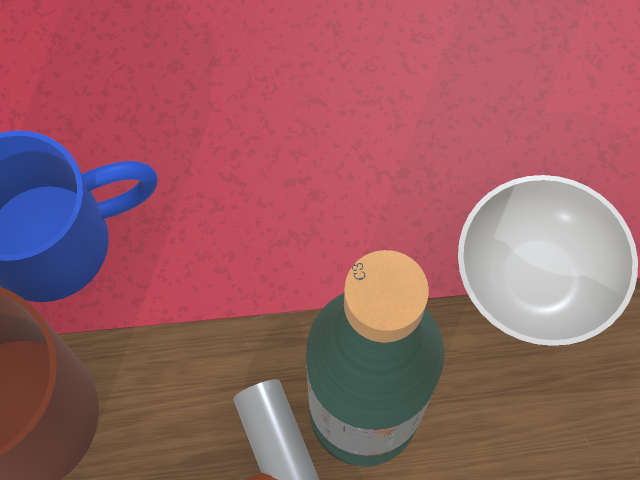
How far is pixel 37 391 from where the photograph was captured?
62.2 centimetres

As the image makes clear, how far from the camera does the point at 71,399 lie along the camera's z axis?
0.556 meters

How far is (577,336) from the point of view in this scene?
60.5 centimetres

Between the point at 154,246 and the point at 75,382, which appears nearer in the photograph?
the point at 75,382

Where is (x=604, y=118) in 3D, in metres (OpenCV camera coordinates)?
(0.170, -0.073, 0.680)

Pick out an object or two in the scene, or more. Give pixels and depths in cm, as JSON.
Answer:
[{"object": "bottle", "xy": [373, 361], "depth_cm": 44.4}]

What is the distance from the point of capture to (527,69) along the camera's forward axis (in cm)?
69.1

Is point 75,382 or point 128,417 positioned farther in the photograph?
point 128,417

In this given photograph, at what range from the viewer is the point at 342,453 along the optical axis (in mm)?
588

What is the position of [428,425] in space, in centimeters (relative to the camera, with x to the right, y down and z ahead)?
(5.9, 10.1, 62.1)

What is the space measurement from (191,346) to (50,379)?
0.125 meters

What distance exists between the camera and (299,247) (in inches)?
25.73

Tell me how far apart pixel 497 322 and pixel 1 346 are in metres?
0.273

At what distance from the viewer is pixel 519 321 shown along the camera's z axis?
630 mm

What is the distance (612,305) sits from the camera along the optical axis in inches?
24.40

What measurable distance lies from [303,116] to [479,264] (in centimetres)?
13.9

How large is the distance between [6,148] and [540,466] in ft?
1.095

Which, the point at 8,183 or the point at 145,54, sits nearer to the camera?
the point at 8,183
